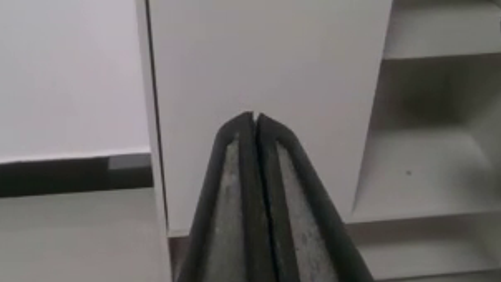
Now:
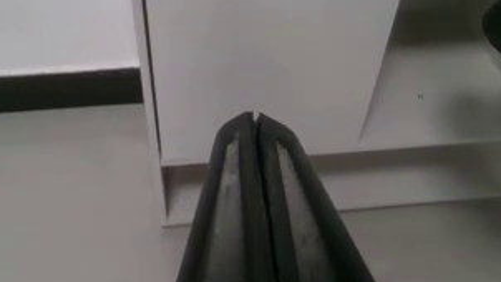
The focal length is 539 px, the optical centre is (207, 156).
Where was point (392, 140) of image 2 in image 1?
[383, 212]
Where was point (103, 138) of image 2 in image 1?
[114, 218]
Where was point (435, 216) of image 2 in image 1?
out of view
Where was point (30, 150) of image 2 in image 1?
[45, 229]
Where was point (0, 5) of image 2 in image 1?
[25, 97]
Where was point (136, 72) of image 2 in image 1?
[146, 157]
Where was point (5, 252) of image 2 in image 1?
out of view
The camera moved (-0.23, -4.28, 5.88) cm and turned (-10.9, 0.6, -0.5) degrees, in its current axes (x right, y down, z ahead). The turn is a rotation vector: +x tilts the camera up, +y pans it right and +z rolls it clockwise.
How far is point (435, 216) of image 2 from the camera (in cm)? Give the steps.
Same point in image 1: out of view, so can't triangulate
Depth by eye ≈ 81.6 cm
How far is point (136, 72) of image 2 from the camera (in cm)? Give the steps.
Same point in image 1: (146, 157)
Lens distortion: small
With the camera's turn undone = (146, 157) rotated by (10.9, -0.6, 0.5) degrees = (140, 53)
Parallax in y = 53 - 72 = -19 px
Pixels from centre = 53 - 156 = -103 px
Depth = (focal length * move down - pixels from centre * move ahead) / parallax = (539 * (-4.28) - (-103) * 5.88) / (-19) = (-2306.92 - (-605.64)) / (-19) = -1701.28 / (-19) = 89.5 cm
